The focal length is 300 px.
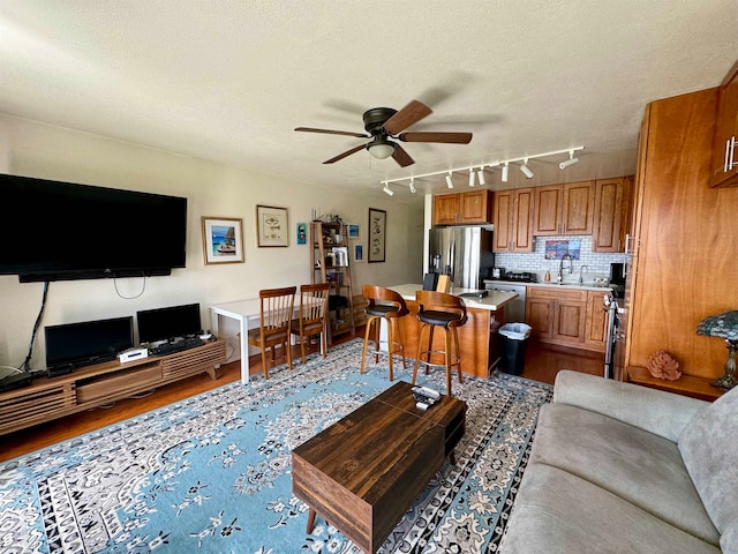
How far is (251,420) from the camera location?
7.91 feet

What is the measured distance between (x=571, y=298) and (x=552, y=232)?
1006 mm

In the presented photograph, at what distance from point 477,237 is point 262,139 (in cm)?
342

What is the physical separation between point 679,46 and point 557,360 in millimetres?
3289

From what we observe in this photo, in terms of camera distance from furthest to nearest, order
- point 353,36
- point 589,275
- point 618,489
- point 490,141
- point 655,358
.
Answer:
point 589,275 > point 490,141 > point 655,358 > point 353,36 > point 618,489

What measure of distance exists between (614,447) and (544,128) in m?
2.27

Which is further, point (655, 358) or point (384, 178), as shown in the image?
point (384, 178)

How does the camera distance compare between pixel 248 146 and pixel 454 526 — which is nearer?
pixel 454 526

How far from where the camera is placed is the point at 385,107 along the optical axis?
6.66 feet

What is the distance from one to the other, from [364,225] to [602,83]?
3980 millimetres

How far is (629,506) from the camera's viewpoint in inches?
43.0

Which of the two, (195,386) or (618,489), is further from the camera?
(195,386)

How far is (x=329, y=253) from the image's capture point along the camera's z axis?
4.66m

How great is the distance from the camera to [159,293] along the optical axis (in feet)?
10.1

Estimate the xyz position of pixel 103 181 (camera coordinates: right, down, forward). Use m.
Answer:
(-2.41, -0.86, 2.69)

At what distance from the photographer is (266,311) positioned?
329 centimetres

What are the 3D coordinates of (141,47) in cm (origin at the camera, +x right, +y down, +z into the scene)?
(-114, -114, 148)

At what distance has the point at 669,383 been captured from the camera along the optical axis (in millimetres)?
1843

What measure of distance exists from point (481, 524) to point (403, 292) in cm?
230

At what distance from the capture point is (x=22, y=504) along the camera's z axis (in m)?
1.62

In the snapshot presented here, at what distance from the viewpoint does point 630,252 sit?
86.8 inches

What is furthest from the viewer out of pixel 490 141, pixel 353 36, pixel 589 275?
pixel 589 275

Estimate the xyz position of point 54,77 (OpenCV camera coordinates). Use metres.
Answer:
(-1.85, -1.17, 1.75)
